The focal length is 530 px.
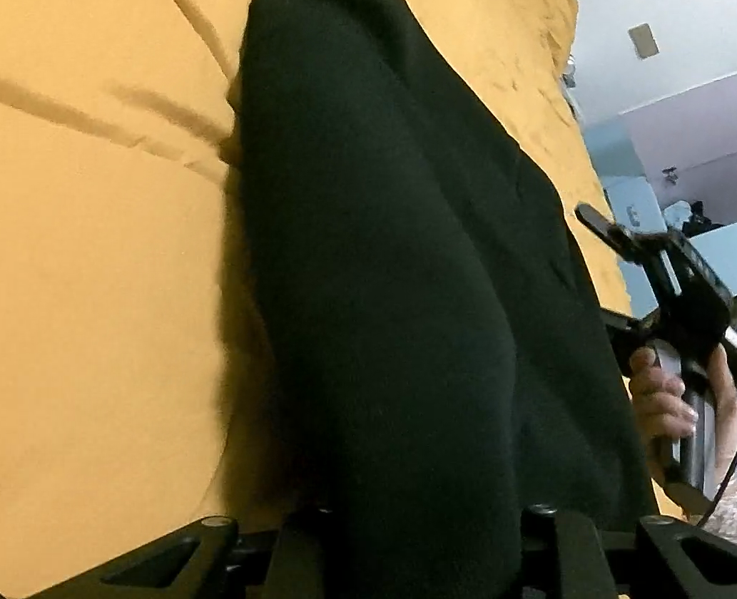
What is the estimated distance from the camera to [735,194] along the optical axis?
2024 mm

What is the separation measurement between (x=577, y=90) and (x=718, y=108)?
0.672m

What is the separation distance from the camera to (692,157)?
190.4 cm

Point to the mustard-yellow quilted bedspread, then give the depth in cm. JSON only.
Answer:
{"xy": [48, 228], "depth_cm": 11.3}

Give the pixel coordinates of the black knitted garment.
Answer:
[398,257]

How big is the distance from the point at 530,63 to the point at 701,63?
5.298 feet

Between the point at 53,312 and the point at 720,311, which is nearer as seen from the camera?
the point at 53,312

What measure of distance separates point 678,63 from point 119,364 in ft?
8.443

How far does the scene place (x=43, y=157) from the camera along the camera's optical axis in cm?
11.7

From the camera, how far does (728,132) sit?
1759mm

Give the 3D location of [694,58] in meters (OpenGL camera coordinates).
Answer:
(1.387, 1.144, -1.915)

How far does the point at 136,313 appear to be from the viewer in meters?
0.127

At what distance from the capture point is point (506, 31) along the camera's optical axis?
911mm

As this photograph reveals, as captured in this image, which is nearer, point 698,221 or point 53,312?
point 53,312

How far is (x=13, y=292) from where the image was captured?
0.100 meters

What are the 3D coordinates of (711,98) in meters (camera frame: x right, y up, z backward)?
(1.257, 0.826, -1.649)

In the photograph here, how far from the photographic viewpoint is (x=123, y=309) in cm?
12.4

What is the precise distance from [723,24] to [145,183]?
250.3 centimetres
